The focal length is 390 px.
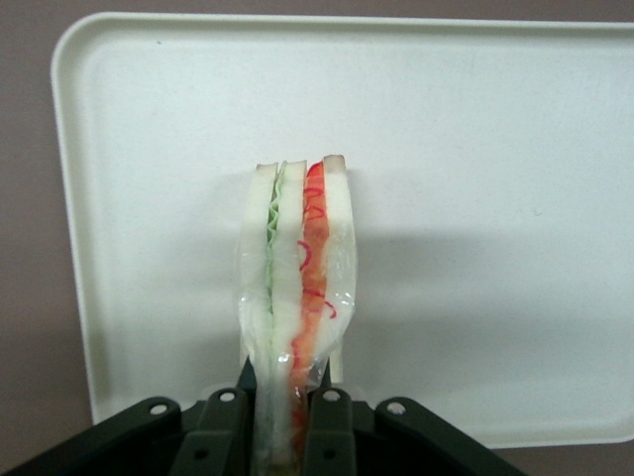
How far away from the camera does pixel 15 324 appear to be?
0.239 m

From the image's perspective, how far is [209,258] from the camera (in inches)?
9.27

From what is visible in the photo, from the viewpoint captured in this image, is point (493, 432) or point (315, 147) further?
point (493, 432)

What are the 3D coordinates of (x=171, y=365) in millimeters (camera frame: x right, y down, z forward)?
(-95, 78, 246)

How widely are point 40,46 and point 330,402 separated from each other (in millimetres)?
244

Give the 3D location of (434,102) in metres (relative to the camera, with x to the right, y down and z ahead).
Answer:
(0.069, -0.084, 0.230)

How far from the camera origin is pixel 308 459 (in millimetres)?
84

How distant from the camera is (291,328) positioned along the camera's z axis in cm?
13.6

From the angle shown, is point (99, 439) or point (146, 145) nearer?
point (99, 439)

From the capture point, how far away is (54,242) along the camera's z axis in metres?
0.232

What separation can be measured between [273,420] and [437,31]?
0.222 metres

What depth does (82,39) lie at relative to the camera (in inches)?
8.32

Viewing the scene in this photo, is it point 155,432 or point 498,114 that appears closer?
point 155,432

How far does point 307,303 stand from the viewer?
142 mm

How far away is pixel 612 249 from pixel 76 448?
0.995 ft

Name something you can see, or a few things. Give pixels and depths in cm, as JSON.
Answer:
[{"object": "sandwich", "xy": [297, 297], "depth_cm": 14.3}, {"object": "cream-white tray", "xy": [475, 148], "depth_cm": 23.6}]

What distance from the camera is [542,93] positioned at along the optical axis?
23.3 cm

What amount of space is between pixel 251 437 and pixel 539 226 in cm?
21.9
